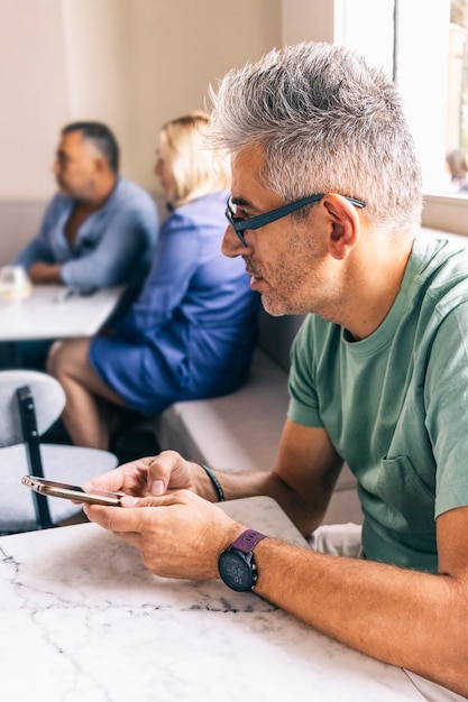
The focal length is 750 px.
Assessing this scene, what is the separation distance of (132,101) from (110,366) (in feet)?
6.32

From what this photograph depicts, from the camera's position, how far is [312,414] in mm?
1350

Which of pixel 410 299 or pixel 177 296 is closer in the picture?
pixel 410 299

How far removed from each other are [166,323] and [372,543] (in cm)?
170

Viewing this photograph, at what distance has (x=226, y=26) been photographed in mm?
3494

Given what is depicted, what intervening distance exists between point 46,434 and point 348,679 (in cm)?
282

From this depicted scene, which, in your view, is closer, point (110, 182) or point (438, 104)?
point (438, 104)

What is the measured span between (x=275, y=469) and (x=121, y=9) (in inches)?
133

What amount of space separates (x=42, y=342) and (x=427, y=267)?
9.52 feet

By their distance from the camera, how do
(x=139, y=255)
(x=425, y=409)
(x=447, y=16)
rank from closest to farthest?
1. (x=425, y=409)
2. (x=447, y=16)
3. (x=139, y=255)

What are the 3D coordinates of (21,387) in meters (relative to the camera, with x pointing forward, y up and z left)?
(1.76, -0.09, 0.50)

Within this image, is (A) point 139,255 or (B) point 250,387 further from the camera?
(A) point 139,255

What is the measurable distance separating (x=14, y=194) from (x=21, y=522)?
2895 millimetres

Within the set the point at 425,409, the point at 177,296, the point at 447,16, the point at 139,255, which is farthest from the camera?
the point at 139,255

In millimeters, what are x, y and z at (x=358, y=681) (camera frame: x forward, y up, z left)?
(760, -335, -126)

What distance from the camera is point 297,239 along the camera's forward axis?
1.12 m

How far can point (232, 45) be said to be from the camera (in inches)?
135

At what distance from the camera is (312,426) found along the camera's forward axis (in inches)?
53.3

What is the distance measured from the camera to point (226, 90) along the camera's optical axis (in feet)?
3.79

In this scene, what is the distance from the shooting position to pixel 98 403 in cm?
307

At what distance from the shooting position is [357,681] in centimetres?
76

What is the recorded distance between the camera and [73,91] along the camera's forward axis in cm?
410

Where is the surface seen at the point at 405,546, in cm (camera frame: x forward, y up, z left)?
(120, -31, -27)
